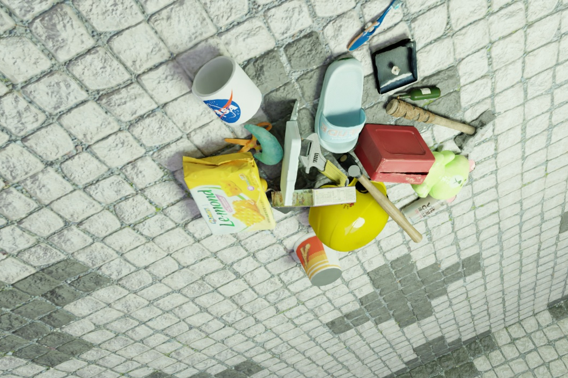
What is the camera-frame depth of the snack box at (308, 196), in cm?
117.5
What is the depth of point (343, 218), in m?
1.25
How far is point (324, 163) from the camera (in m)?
1.13
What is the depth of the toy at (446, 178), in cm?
132.3
